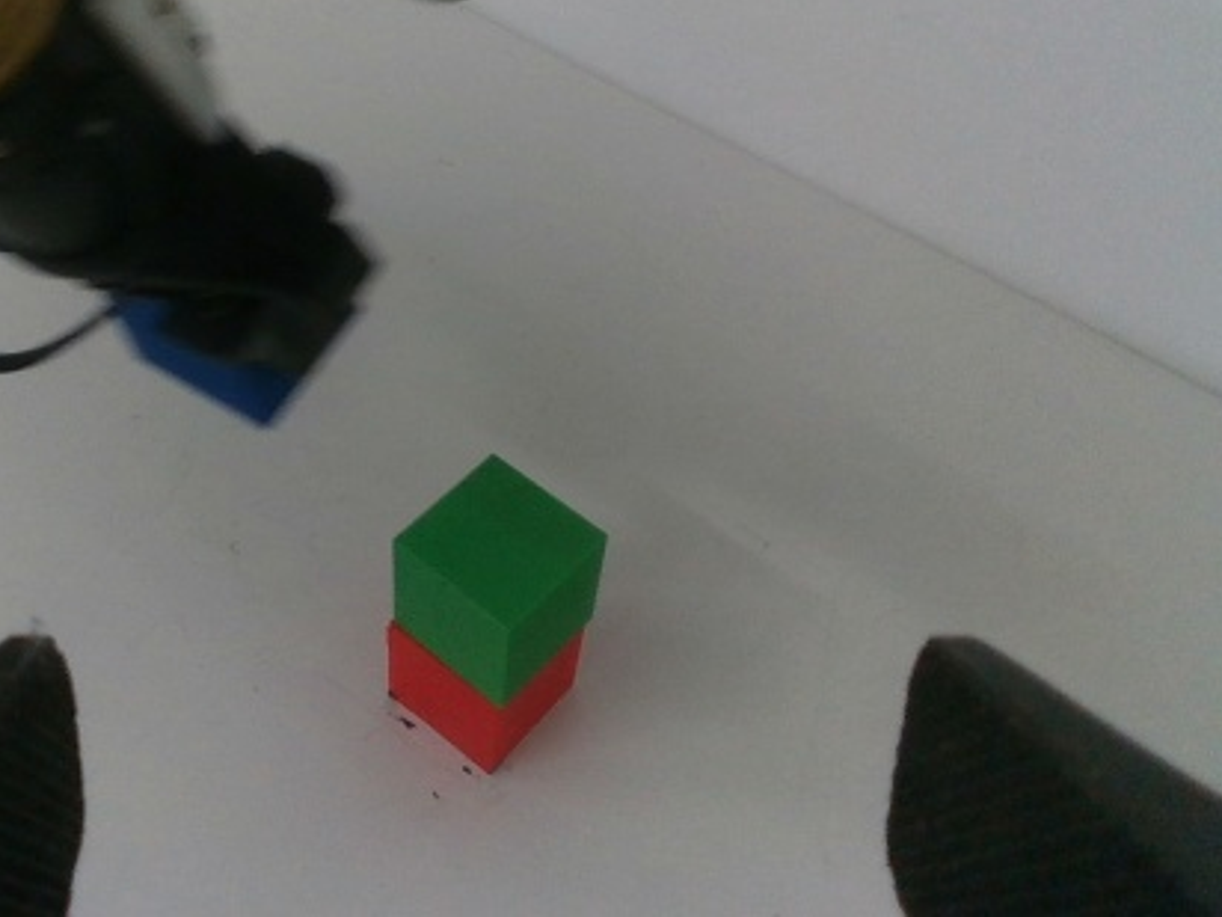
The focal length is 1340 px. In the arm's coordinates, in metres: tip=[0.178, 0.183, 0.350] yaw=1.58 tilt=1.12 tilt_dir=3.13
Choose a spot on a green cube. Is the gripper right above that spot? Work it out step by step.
Green cube: at (496, 556)
Where the gripper would land: below the image
Gap right in the image ~ 0.027 m
Gap up in the image ~ 0.193 m
Image right, in the arm's axes = (cos(yaw), sin(yaw)) = (cos(1.58), sin(1.58)) = (-0.009, 1.000)
Image up, in the arm's axes = (-sin(yaw), cos(yaw)) = (-1.000, -0.009)
Move = gap right * image right + gap up * image up = 0.027 * (-0.009, 1.000) + 0.193 * (-1.000, -0.009) = (-0.193, 0.025) m
Goal = tip + move = (0.178, 0.183) + (-0.193, 0.025) = (-0.015, 0.208) m
Distance to move = sqrt((-0.193)**2 + 0.025**2) = 0.195 m
Lined up (within 0.02 m)? 0.195 >= 0.02, so no
